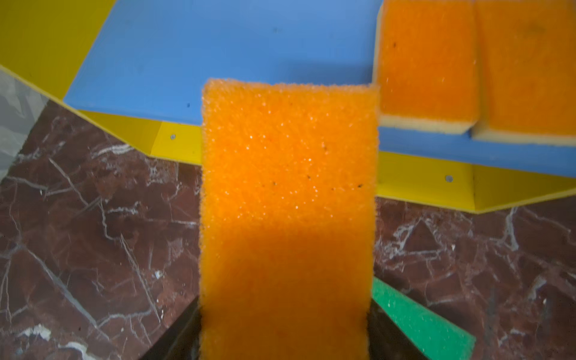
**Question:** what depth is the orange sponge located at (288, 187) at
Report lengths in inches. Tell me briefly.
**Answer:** It's roughly 3.0 in from the lens.

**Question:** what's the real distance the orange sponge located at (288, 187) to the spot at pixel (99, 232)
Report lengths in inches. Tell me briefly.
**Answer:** Best guess: 15.6 in.

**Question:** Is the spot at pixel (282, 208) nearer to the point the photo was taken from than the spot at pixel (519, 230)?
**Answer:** yes

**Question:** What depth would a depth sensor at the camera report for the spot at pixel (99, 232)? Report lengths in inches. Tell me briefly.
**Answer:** 12.9 in from the camera.

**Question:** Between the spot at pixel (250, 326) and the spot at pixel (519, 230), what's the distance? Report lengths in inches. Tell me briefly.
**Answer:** It's about 14.5 in.

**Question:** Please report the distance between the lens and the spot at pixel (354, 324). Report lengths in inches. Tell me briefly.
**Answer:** It's 2.9 in away.

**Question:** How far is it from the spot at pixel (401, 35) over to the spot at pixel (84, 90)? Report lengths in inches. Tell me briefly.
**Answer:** My estimate is 12.6 in.

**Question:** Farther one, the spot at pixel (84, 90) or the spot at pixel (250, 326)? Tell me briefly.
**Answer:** That would be the spot at pixel (84, 90).

